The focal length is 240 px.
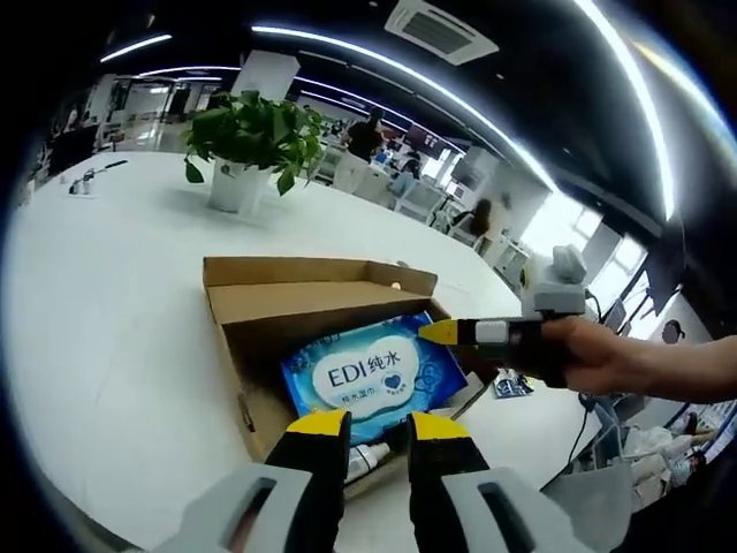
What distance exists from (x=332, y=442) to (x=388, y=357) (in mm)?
175

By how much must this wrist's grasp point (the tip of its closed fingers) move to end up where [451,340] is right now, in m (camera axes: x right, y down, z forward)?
(0.075, -0.010, 0.107)

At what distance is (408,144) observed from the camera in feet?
8.87

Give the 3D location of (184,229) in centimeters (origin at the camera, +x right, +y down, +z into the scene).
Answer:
(-38.3, -13.7, 34.9)

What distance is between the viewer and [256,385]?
0.732 ft

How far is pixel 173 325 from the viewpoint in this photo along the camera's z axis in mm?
216

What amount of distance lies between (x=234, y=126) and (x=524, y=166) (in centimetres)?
573.5

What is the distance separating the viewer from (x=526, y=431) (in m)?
0.34

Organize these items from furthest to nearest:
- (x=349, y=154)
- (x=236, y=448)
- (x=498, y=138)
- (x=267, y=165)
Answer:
(x=498, y=138) → (x=349, y=154) → (x=267, y=165) → (x=236, y=448)

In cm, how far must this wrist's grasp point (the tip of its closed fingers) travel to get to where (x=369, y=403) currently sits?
10.9

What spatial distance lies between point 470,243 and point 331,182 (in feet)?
6.51

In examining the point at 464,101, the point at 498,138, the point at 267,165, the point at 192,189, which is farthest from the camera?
the point at 498,138

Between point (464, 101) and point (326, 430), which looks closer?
point (326, 430)

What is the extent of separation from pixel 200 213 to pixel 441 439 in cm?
59.2

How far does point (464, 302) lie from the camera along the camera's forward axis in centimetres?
64.9

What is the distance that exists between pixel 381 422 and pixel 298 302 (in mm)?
150

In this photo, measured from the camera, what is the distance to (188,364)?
0.646 feet

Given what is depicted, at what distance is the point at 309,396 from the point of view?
21.4 cm

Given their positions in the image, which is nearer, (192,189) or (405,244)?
(192,189)

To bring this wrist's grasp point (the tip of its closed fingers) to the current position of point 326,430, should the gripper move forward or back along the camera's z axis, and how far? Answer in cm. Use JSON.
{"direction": "back", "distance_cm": 4.1}

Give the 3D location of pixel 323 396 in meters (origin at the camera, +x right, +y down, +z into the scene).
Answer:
(-0.054, 0.094, 0.216)

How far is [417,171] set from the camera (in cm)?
260.9

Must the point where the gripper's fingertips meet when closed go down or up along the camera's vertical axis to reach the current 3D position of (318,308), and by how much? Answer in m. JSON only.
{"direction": "up", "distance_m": 0.042}

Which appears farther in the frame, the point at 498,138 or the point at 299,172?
the point at 498,138

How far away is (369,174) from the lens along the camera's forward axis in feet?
8.87

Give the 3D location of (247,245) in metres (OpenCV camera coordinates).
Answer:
(-0.252, -0.102, 0.405)

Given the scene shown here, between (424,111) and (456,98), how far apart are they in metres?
1.48
